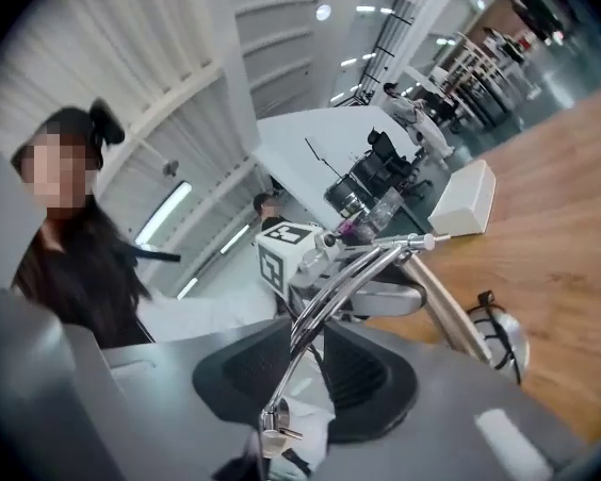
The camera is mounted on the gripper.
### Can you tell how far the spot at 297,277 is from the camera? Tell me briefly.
I'd say 18 centimeters.

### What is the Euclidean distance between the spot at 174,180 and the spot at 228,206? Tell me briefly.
They're about 193 centimeters apart.

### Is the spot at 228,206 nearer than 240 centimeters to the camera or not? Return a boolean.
false

